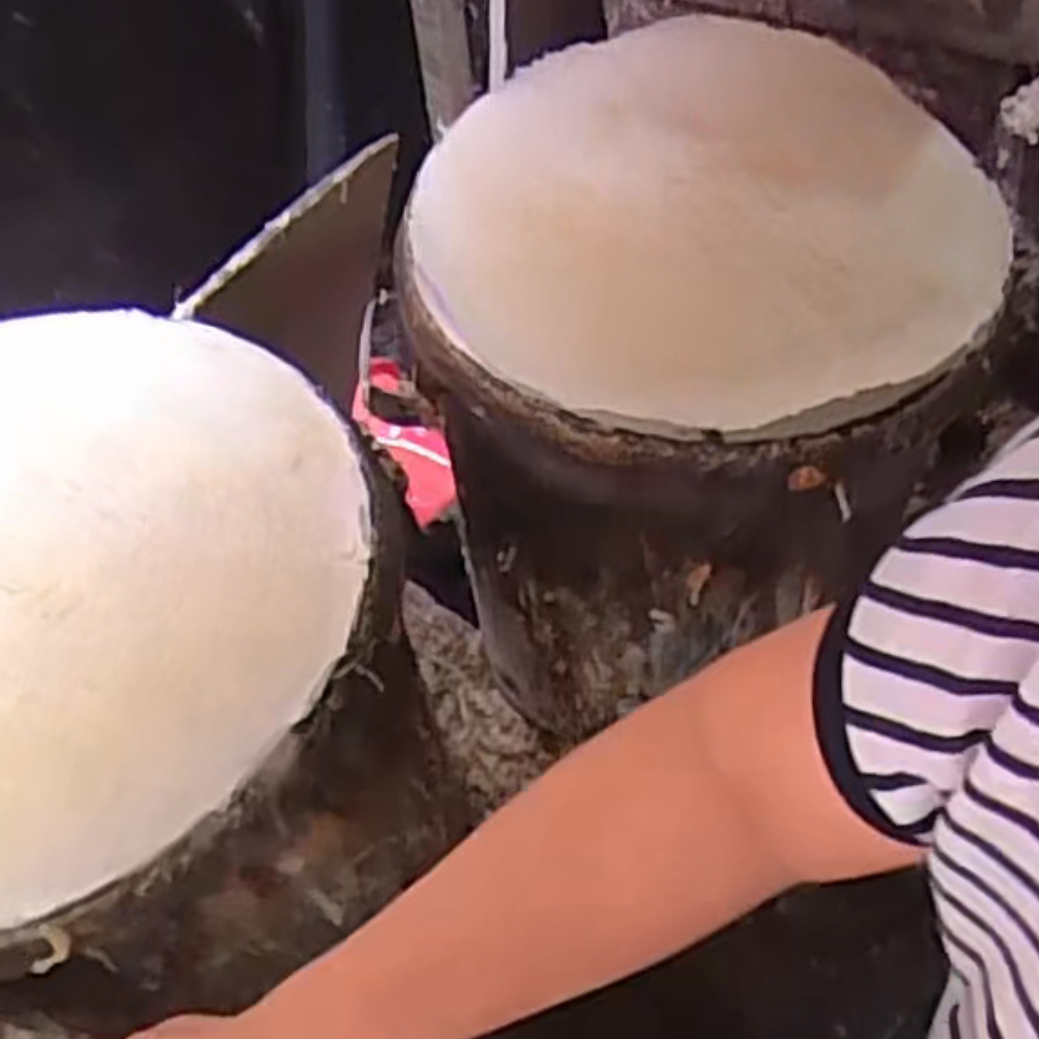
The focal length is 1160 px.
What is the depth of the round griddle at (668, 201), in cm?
74.4
